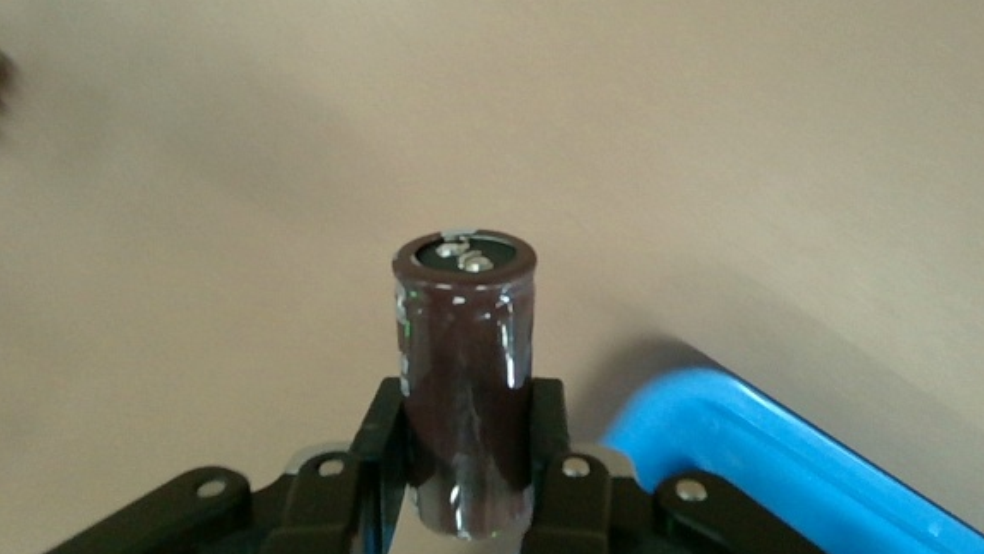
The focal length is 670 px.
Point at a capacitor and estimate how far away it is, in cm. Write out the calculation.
Pixel: (465, 388)
Endpoints: (464, 232), (464, 537)
Size in the image = 537 - 232 = 305 px
Real size: about 6.9 cm
Distance from the camera = focal length * real size / size in the image = 670 * 6.9 / 305 = 15.2 cm
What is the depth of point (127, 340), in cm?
33.7
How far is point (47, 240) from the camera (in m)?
0.332
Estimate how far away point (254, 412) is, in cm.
34.2
